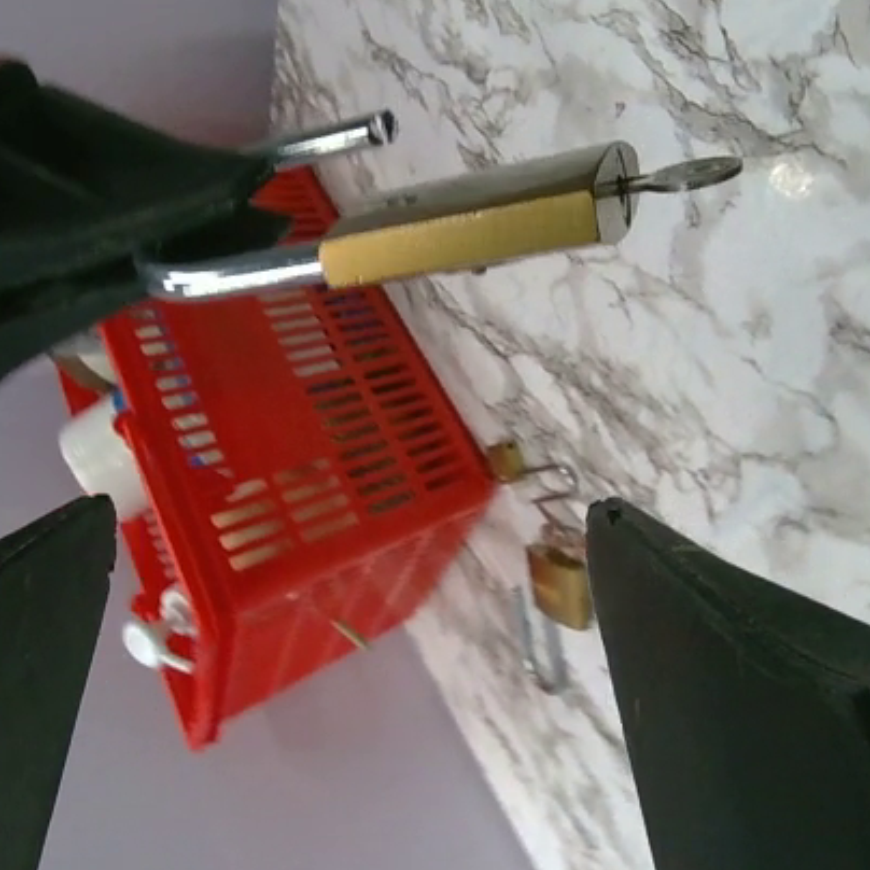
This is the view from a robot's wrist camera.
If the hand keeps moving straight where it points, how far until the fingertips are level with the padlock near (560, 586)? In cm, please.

About 18.9cm.

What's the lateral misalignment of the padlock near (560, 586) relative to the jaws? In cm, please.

About 12.1cm right.

